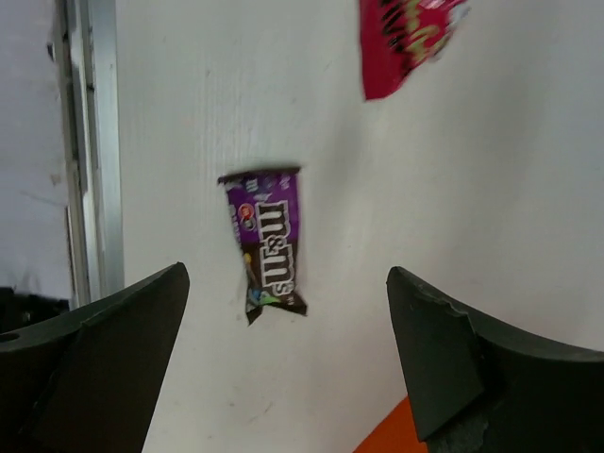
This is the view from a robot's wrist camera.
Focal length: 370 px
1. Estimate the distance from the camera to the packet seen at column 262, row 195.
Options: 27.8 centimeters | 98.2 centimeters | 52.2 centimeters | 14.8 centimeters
27.8 centimeters
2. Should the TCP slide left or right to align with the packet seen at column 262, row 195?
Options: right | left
left
